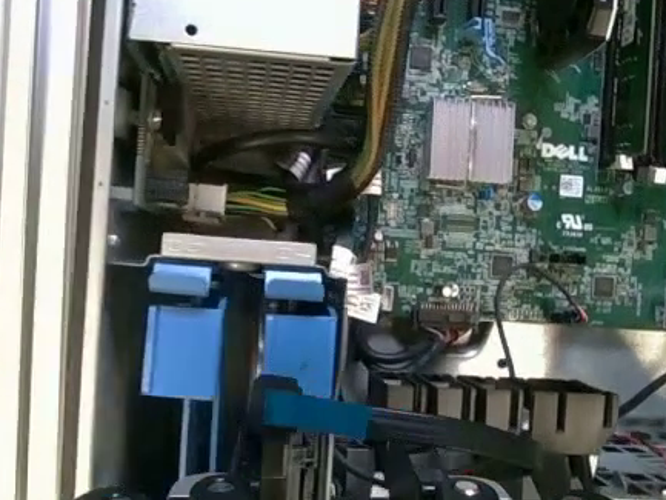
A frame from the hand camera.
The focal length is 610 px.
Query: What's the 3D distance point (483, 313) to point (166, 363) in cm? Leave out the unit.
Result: 20.4
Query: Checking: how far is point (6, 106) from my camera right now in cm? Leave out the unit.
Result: 31.5
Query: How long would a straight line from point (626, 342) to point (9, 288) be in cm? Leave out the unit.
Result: 34.6
